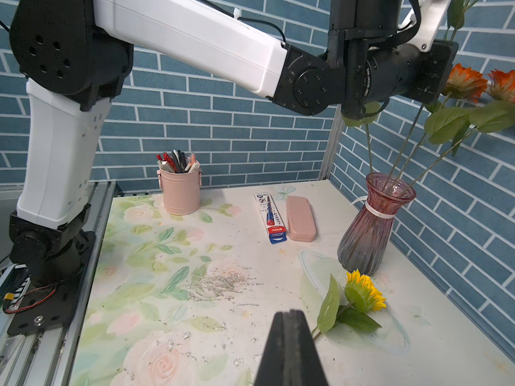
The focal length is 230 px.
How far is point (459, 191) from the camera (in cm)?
52.5
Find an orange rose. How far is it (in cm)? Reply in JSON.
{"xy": [512, 88], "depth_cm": 35.8}
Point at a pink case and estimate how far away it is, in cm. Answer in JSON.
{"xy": [301, 228], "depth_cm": 60.4}
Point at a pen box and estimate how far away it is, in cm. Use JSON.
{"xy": [270, 215], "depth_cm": 64.5}
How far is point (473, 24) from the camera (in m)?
0.477
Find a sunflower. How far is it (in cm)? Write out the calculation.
Position in the image: (363, 294)
Edge pixels: (350, 302), (373, 284)
Size in pixels = sqrt((373 - 350)^2 + (302 - 284)^2) = 29 px
Physical size ≈ 5.8 cm
Depth = focal length * physical size / size in pixels = 230 * 5.8 / 29 = 46.0 cm
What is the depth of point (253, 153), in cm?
78.3
